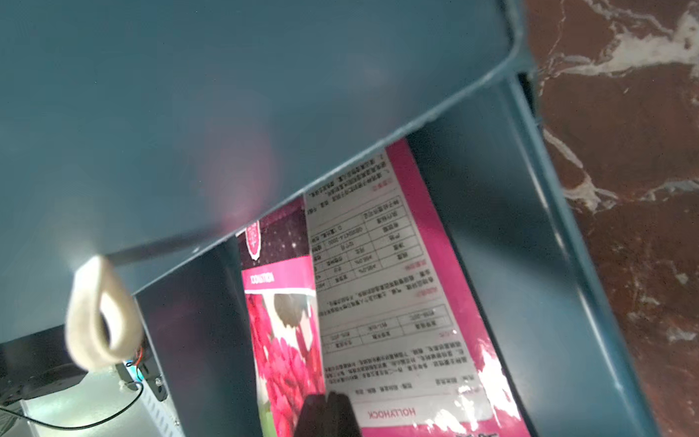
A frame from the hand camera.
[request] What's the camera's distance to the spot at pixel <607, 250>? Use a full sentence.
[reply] The distance between the lens and the spot at pixel <607, 250> is 18.4 centimeters.
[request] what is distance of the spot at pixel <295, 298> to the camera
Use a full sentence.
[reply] In this image, the depth of the spot at pixel <295, 298> is roughly 14.0 centimeters.
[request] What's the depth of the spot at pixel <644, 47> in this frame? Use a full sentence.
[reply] The spot at pixel <644, 47> lies at roughly 17.1 centimeters from the camera.
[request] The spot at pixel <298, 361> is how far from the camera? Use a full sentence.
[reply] From where the picture was taken, the spot at pixel <298, 361> is about 13.4 centimeters away.
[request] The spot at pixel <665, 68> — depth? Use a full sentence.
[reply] Measured from the camera, the spot at pixel <665, 68> is 16.8 centimeters away.
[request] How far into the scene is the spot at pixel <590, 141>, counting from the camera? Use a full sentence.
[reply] The range from the camera to the spot at pixel <590, 141> is 18.3 centimeters.
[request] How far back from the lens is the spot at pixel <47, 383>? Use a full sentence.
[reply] The image puts the spot at pixel <47, 383> at a depth of 31.6 centimeters.
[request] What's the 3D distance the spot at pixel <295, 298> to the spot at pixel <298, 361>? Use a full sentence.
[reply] The spot at pixel <298, 361> lies at a distance from the spot at pixel <295, 298> of about 2.3 centimeters.
